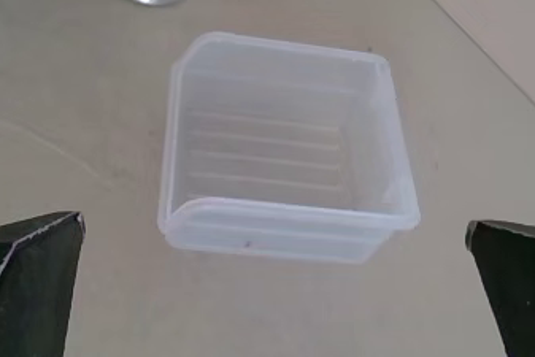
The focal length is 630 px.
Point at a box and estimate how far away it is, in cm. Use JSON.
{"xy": [283, 151], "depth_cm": 31.9}
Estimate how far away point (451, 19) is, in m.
0.42
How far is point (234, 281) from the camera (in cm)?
27.2
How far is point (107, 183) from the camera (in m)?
0.29
